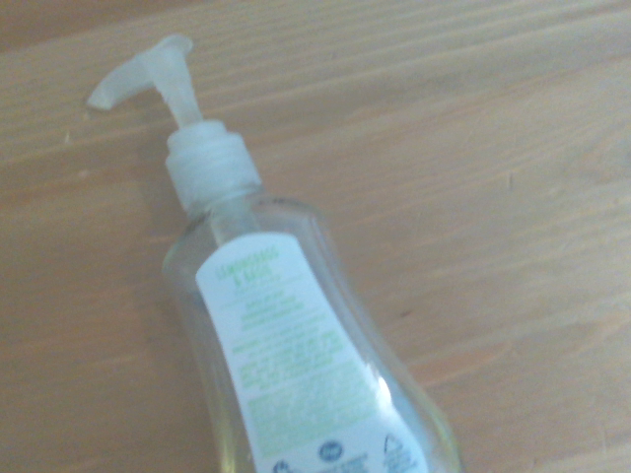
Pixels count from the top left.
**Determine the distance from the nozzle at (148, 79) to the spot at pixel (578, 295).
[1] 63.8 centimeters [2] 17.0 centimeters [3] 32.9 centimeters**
[2]

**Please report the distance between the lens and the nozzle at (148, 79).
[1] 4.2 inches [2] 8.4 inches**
[2]

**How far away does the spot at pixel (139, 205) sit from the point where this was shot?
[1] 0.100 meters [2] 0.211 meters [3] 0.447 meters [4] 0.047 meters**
[2]

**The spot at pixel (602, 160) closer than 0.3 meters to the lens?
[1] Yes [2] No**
[1]

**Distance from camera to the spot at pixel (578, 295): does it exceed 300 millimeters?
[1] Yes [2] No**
[2]

